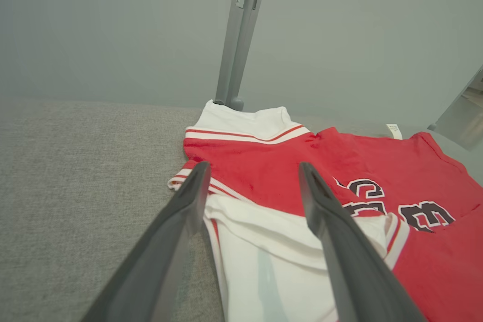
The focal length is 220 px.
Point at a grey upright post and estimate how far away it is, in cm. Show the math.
Position in the image: (236, 50)
Edges: (222, 50), (247, 55)
Size in pixels = √((247 - 222)² + (55 - 50)²) = 25 px
Actual size ≈ 6.6 cm
Distance = focal length · actual size / size in pixels = 220 · 6.6 / 25 = 58.1 cm
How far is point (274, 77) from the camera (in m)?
0.641
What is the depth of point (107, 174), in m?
0.177
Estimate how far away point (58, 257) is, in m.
0.124
